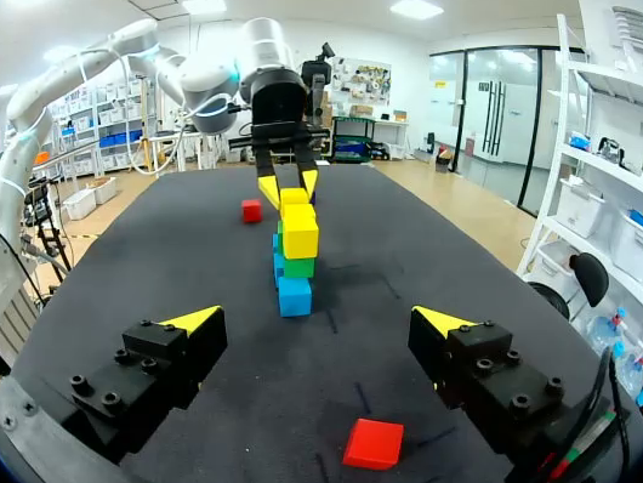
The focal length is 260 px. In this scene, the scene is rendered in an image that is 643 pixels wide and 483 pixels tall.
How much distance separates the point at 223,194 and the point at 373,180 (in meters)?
0.387

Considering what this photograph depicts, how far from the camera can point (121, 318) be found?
0.691 ft

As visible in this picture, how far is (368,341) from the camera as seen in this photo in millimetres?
227

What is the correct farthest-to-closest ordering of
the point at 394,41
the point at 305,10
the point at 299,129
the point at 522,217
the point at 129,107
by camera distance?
1. the point at 394,41
2. the point at 129,107
3. the point at 305,10
4. the point at 522,217
5. the point at 299,129

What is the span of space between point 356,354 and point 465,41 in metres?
4.908

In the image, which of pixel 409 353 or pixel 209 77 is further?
pixel 209 77

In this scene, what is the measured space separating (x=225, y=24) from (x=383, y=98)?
125.51 inches

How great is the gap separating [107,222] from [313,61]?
2631 mm

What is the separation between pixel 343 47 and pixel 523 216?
386.8 cm

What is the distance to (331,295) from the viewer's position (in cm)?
28.3

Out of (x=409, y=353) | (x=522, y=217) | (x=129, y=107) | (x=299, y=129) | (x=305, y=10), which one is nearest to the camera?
(x=409, y=353)

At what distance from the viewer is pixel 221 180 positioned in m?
0.618

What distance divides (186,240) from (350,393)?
320mm

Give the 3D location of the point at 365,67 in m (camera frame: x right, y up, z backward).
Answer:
(0.778, 3.071, -3.738)

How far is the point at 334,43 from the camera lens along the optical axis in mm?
3412

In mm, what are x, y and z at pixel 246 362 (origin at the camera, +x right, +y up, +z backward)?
(-64, -106, -199)

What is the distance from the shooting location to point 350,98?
3998 millimetres

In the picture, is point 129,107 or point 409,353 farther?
point 129,107

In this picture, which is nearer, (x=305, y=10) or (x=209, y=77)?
(x=209, y=77)

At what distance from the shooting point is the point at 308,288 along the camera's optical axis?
247 mm

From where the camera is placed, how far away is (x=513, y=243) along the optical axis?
189.4 cm

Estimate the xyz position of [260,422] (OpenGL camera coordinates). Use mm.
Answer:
(-45, -135, -150)

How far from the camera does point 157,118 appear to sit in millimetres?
3362
